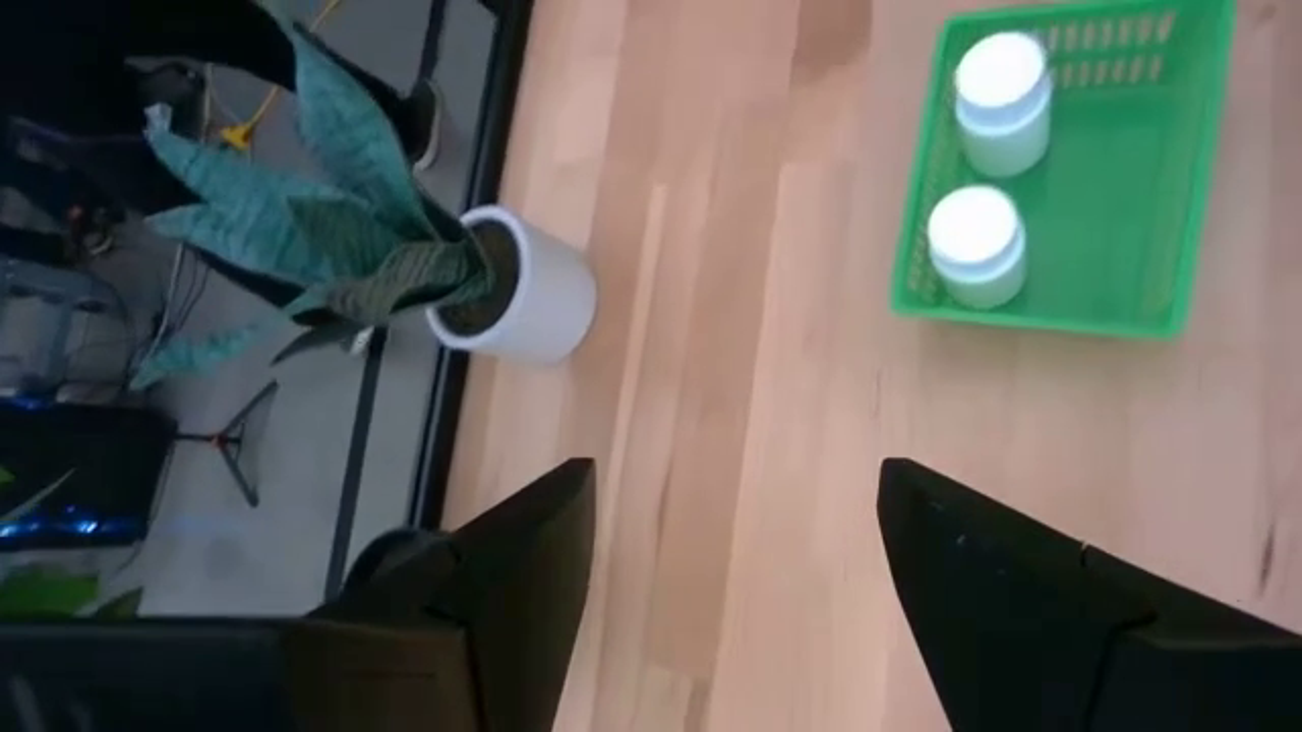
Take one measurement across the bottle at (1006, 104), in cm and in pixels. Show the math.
Actual span ≈ 4.0 cm
Opposite edges: (957, 104), (1048, 104)
Apparent span = 1048 - 957 = 91 px
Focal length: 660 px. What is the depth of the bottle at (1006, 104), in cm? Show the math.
Depth = focal length * actual span / apparent span = 660 * 4.0 / 91 = 29.0 cm
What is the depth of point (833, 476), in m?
0.366
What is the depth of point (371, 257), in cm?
34.3
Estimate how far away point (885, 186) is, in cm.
38.1
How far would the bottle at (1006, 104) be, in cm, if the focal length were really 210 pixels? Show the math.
Depth = focal length * actual span / apparent span = 210 * 4.0 / 91 = 9.2 cm
